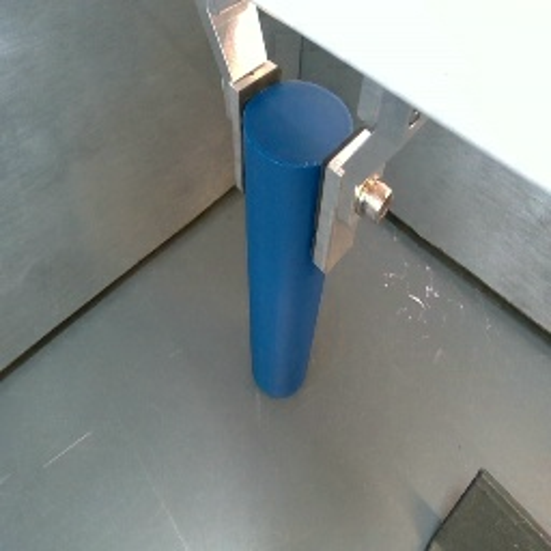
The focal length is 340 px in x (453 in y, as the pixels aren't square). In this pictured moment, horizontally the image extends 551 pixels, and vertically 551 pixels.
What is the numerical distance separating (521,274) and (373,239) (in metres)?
0.111

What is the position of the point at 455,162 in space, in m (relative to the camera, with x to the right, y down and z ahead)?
(0.154, -0.072, 0.276)

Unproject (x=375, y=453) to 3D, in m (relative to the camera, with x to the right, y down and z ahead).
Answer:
(0.068, 0.084, 0.213)

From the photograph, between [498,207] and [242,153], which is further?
[498,207]

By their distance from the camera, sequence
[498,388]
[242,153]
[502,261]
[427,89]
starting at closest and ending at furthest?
1. [427,89]
2. [242,153]
3. [498,388]
4. [502,261]

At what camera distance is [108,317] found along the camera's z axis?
0.264 meters

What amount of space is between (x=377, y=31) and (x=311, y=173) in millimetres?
49

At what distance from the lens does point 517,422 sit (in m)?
0.221

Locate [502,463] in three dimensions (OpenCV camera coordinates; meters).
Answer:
(0.146, 0.087, 0.209)

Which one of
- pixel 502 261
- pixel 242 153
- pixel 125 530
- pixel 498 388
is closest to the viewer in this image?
pixel 242 153

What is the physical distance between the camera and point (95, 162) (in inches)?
10.26

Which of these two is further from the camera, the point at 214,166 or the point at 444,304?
the point at 214,166

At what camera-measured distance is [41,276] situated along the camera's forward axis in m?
0.245

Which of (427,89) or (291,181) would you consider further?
(291,181)

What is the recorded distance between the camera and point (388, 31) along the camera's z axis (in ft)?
0.233

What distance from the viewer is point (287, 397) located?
23.1cm

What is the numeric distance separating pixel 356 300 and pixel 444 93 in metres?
0.210

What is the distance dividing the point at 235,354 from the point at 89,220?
0.138 m

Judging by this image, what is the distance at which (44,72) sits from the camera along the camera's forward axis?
0.242 metres

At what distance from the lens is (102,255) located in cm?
26.5

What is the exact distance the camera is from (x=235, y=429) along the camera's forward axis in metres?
0.221

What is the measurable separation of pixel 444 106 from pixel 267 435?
0.187 m

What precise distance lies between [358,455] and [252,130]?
0.542 ft
